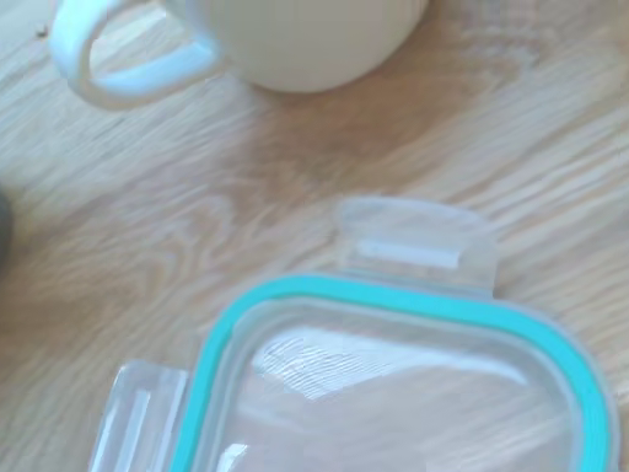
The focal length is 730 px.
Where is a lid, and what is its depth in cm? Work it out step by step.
Pixel: (390, 429)
Opposite edges: (114, 393), (603, 393)
Size in pixels = 603 − 114 = 489 px
Physical size ≈ 15.9 cm
Distance = focal length × physical size ÷ size in pixels = 730 × 15.9 ÷ 489 = 23.7 cm
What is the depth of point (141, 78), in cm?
23.2
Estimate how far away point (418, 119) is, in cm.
24.9
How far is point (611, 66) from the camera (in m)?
0.233
